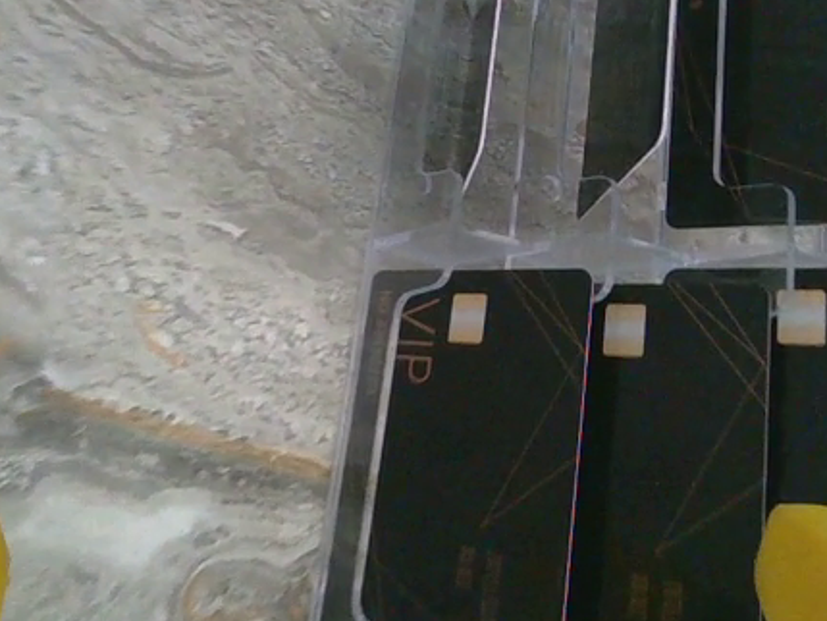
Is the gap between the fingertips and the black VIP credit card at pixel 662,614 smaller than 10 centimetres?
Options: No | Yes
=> Yes
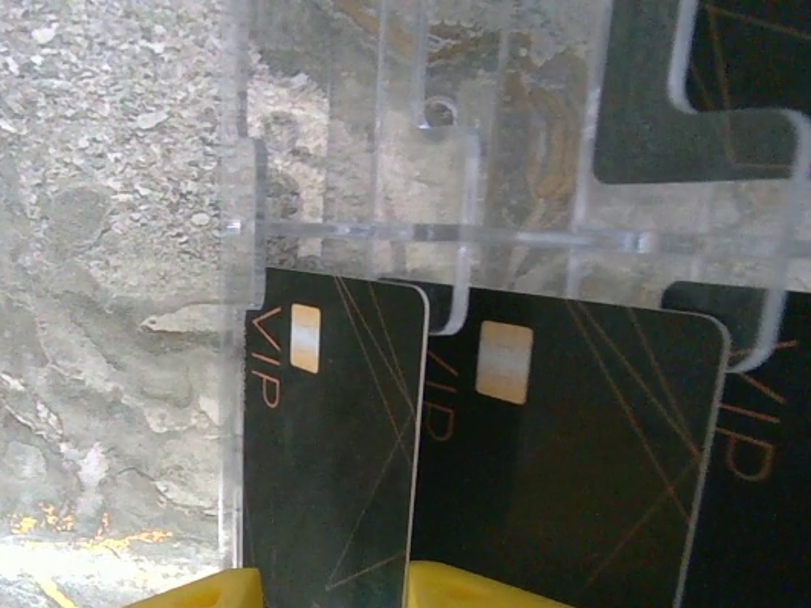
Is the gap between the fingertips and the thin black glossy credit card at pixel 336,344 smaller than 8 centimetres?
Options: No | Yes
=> Yes
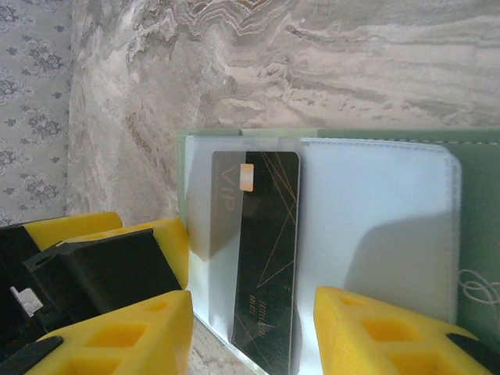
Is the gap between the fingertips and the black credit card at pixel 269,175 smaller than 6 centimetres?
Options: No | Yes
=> Yes
